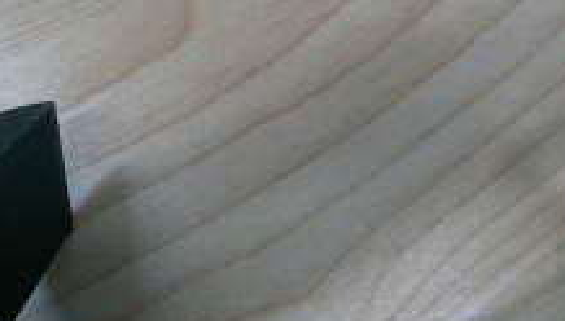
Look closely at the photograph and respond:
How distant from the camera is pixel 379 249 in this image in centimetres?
10.3

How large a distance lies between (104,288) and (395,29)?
0.256ft

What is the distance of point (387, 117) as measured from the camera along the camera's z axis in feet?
0.37

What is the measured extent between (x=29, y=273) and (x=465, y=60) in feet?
0.30

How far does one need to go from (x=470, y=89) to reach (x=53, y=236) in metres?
0.08

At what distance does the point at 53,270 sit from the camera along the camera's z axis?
10.1 centimetres

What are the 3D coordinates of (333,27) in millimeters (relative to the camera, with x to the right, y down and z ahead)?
(11, -29, 120)

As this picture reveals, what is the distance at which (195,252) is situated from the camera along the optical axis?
0.335ft

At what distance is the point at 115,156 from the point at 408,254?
5.8 centimetres

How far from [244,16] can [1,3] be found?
54mm

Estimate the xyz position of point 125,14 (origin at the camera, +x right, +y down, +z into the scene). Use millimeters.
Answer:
(-34, -32, 121)

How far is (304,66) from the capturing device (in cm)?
11.7

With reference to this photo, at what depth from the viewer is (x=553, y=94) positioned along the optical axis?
11.6cm

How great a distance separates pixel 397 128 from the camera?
11.2 centimetres

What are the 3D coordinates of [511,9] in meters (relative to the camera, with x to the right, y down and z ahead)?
(0.051, -0.034, 0.123)

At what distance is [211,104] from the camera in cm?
11.3

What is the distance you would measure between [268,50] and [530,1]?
0.06 metres

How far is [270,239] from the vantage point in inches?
4.07
